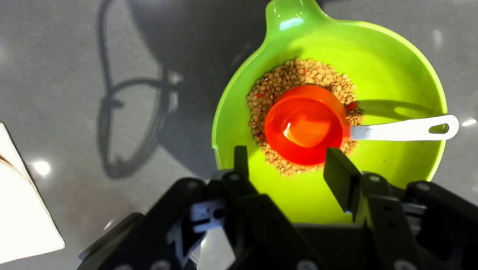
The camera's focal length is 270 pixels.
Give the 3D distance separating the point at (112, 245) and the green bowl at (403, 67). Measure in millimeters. 349
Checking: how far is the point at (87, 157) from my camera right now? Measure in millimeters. 313
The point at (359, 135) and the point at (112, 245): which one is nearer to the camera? point at (359, 135)
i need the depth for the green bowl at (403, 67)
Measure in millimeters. 222
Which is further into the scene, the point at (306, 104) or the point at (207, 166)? point at (207, 166)
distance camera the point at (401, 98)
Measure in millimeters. 248
